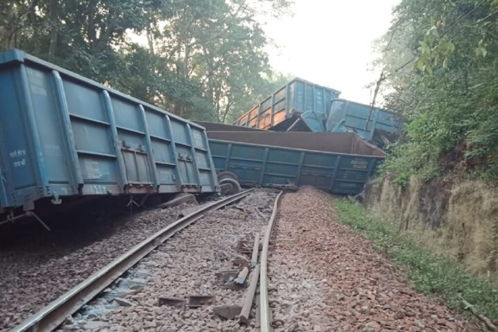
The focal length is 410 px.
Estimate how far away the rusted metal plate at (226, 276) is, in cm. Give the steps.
Edge pixels: (214, 275), (238, 273)
Physical size ≈ 27.2 cm
Size in pixels = √((238 - 214)² + (275 - 273)²) = 24 px
Distance = focal length × physical size / size in pixels = 410 × 27.2 / 24 = 464.7 cm
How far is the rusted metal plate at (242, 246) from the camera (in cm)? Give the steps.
Edge pixels: (234, 247), (252, 247)
Physical size ≈ 25.4 cm
Size in pixels = 252 - 234 = 18 px
Distance = focal length × physical size / size in pixels = 410 × 25.4 / 18 = 578.6 cm
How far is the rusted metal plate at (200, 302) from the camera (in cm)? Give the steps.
Edge pixels: (186, 301), (214, 301)
Physical size ≈ 26.5 cm
Size in pixels = 214 - 186 = 28 px
Distance = focal length × physical size / size in pixels = 410 × 26.5 / 28 = 388.0 cm
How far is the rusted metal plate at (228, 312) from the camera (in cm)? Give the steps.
Edge pixels: (212, 310), (241, 310)
Physical size ≈ 25.4 cm
Size in pixels = 241 - 212 = 29 px
Distance = focal length × physical size / size in pixels = 410 × 25.4 / 29 = 359.1 cm
